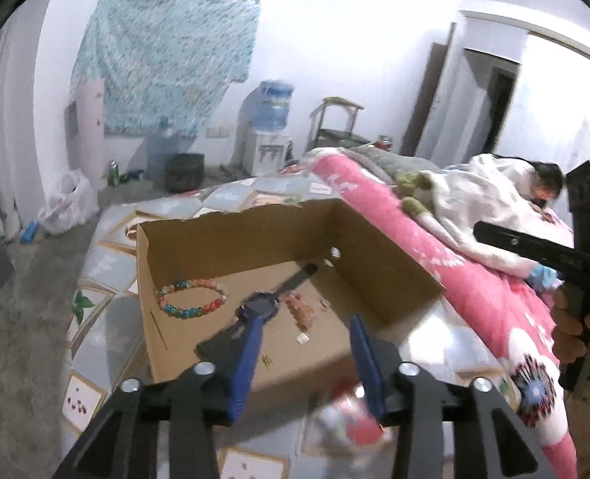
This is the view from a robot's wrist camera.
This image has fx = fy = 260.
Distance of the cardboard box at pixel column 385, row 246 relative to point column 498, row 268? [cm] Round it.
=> 40 centimeters
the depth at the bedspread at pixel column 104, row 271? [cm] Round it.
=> 32 centimeters
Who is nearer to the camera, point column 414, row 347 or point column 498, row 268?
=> point column 414, row 347
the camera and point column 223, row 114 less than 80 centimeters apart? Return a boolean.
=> false
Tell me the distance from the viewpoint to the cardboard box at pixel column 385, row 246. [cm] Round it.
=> 33 centimeters
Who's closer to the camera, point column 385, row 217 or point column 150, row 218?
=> point column 150, row 218
